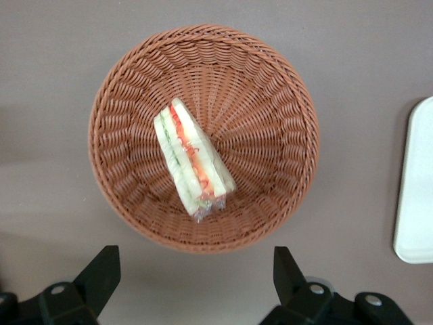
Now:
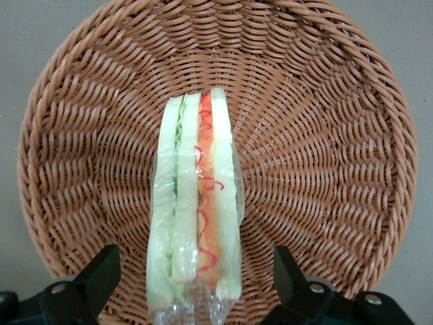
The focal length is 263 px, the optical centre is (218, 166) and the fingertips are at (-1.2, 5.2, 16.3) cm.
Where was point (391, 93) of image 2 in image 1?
[290, 74]
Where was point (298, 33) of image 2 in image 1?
[232, 50]
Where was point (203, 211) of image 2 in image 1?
[194, 165]
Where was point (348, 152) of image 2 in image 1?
[282, 111]
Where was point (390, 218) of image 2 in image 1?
[306, 149]
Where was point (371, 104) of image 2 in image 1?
[282, 83]
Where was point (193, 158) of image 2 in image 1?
[179, 143]
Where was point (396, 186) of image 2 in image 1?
[307, 129]
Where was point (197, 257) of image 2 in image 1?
[200, 185]
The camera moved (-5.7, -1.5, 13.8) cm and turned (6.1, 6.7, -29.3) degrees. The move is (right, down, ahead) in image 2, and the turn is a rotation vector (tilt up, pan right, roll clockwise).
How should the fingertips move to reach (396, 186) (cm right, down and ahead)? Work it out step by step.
In image 1: (307, 129)
Lens distortion: small
With the camera's turn undone = (307, 129) rotated by (-6.1, -6.7, 29.3) degrees = (275, 196)
Disparity in x = 275 - 396 = -121 px
Pixels from centre = 275 - 218 = 57 px
Depth = (focal length · move right - pixels from centre · move ahead) / disparity = (263 · (-5.7) - 57 · 13.8) / (-121) = (-1499.1 - 786.6) / (-121) = -2285.7 / (-121) = 18.9 cm
Right of the camera = (x - centre x) · depth / focal length = (396 - 218) · 18.9 / 263 = 12.8 cm
Down from the camera = (y - centre y) · depth / focal length = (186 - 166) · 18.9 / 263 = 1.4 cm
From the fingertips = (right, down, depth) - fingertips = (12.8, 1.4, 18.9) - (-1.2, 5.2, 16.3) = (14.0, -3.8, 2.6) cm
Is that point where the fingertips would close? no
